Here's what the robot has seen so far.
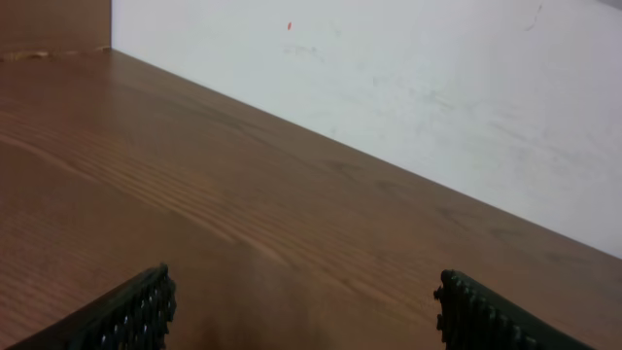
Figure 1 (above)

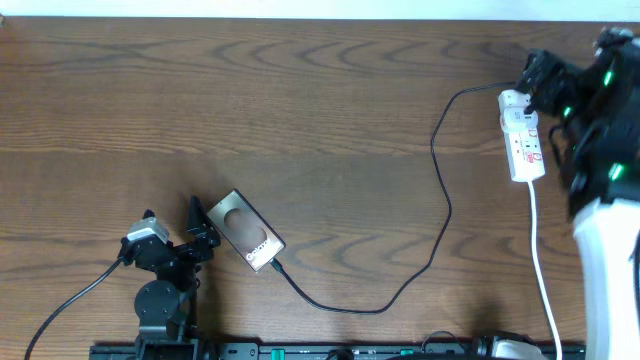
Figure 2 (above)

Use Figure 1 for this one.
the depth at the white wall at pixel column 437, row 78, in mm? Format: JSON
{"answer_mm": 557}
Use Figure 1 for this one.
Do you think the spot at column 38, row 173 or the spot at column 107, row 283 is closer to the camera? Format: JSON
{"answer": "spot at column 107, row 283"}
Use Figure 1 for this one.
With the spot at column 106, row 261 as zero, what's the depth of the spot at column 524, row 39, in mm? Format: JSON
{"answer_mm": 238}
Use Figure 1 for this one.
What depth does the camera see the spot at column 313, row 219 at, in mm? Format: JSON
{"answer_mm": 400}
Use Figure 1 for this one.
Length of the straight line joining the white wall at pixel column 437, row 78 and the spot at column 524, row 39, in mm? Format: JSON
{"answer_mm": 138}
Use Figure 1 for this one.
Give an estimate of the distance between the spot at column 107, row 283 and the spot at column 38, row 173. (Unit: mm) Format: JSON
{"answer_mm": 161}
